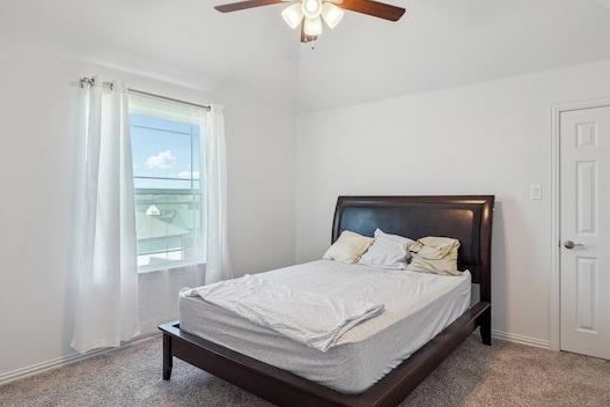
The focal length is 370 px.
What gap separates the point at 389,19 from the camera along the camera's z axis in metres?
2.30

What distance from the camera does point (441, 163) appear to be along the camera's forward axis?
381 centimetres

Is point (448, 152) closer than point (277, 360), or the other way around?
point (277, 360)

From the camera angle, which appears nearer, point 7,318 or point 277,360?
point 277,360

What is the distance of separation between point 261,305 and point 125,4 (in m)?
2.52

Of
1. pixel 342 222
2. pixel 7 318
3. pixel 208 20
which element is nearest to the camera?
pixel 7 318

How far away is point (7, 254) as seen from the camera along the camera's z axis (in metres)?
2.78

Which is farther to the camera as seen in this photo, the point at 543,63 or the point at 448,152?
the point at 448,152

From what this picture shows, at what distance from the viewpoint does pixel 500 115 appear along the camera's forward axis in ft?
11.3

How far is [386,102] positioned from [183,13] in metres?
2.28

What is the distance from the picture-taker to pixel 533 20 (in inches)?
113

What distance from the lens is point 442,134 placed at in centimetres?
380

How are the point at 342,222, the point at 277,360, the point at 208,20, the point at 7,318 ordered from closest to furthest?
the point at 277,360 < the point at 7,318 < the point at 208,20 < the point at 342,222

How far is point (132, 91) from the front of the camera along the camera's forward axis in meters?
3.38

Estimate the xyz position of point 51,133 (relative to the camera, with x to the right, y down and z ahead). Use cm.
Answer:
(-197, -55, 295)

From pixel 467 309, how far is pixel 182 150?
3.12 meters

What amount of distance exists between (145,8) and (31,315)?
253 centimetres

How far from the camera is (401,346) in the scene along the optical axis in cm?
213

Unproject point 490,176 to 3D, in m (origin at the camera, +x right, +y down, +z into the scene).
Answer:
(1.80, -0.26, 3.51)

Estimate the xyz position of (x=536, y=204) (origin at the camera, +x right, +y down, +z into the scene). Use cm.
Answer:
(209, 0, 326)

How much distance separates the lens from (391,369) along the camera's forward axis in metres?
2.01

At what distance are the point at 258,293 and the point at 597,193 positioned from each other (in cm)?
286

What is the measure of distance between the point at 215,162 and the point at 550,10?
327 cm
